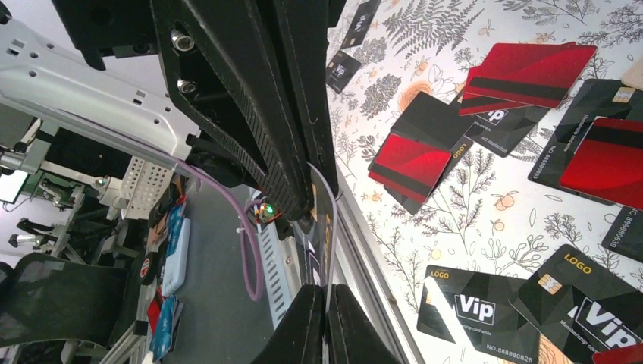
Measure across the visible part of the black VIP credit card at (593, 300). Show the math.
Physical span ≈ 5.3 cm
Opposite edges: (553, 343), (616, 276)
Span in the image = √((616 - 553)² + (343 - 276)²) = 92 px
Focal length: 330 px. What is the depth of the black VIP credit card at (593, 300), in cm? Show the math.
Depth = focal length × physical span / span in the image = 330 × 5.3 / 92 = 19.0 cm
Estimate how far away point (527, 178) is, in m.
0.241
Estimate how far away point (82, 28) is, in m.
0.105
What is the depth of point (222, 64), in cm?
8.4
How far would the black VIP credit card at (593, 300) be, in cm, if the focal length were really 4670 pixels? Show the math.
Depth = focal length × physical span / span in the image = 4670 × 5.3 / 92 = 269.0 cm
